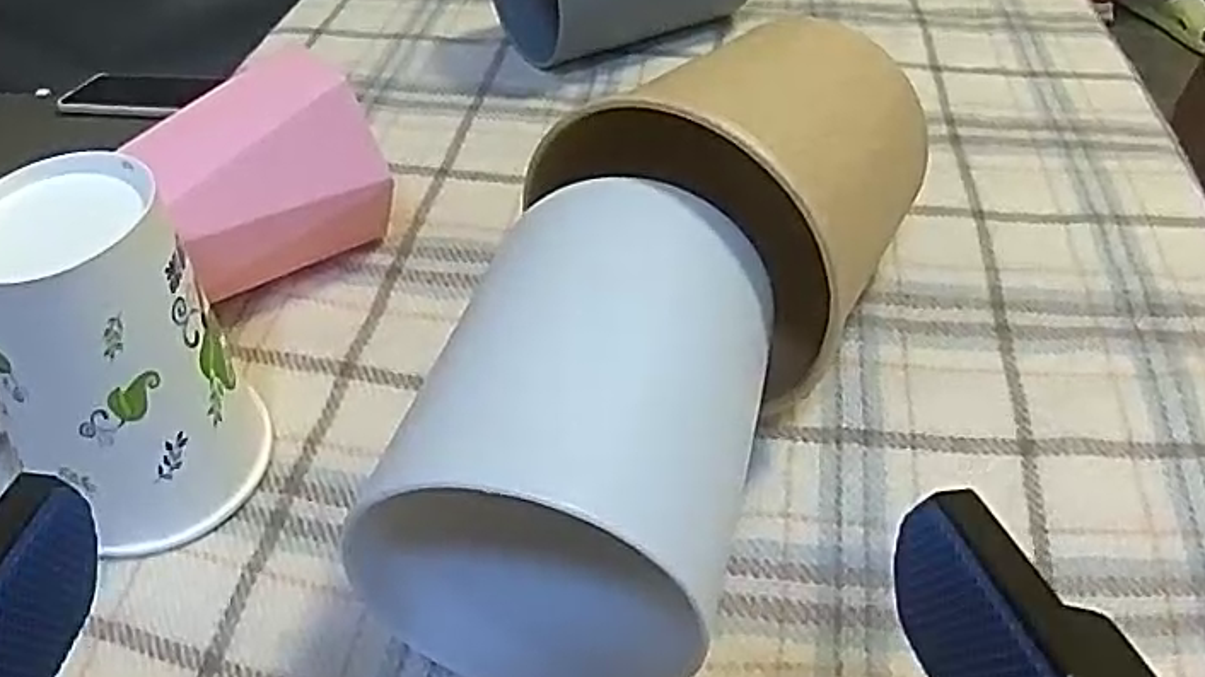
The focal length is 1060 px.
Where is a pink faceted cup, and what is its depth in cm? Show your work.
Pixel: (275, 178)
Endpoints: (220, 84), (318, 265)
Apparent span = √((318 - 220)² + (265 - 84)²) = 206 px
Actual span ≈ 6.3 cm
Depth = focal length × actual span / apparent span = 1060 × 6.3 / 206 = 32.4 cm
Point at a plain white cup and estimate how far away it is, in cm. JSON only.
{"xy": [587, 433], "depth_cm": 17.6}
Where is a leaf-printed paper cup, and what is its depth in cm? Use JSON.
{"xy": [113, 352], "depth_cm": 22.0}
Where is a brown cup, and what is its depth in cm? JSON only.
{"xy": [775, 161], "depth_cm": 22.1}
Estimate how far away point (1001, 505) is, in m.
0.226
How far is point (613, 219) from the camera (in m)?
0.226
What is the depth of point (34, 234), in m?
0.221
